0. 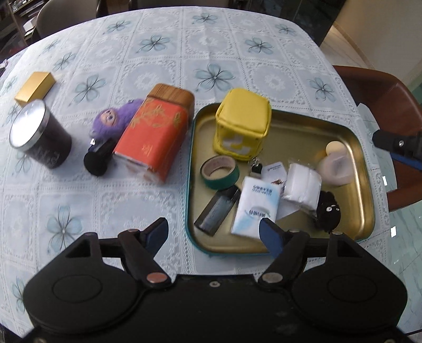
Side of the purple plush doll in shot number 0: left.
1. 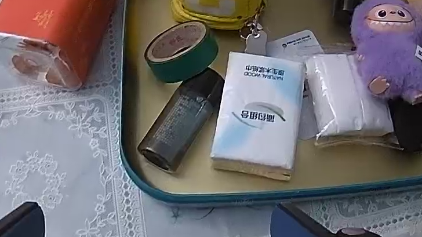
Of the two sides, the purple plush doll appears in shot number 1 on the right.
